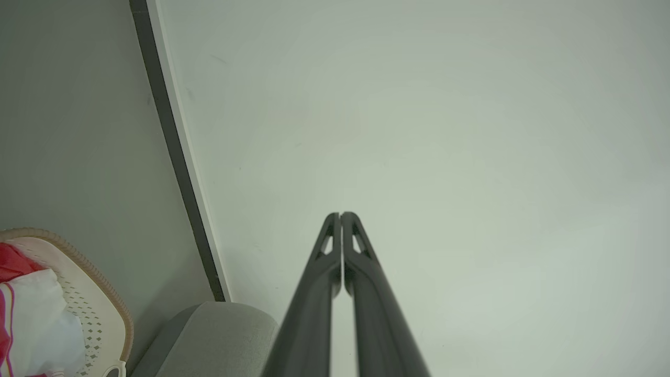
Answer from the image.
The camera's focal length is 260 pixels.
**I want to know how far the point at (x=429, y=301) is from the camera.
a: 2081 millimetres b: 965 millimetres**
b

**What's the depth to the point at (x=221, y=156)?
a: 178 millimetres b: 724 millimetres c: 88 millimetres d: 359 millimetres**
b

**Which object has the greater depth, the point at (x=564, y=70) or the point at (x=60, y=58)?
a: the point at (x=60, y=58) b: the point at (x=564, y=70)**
b

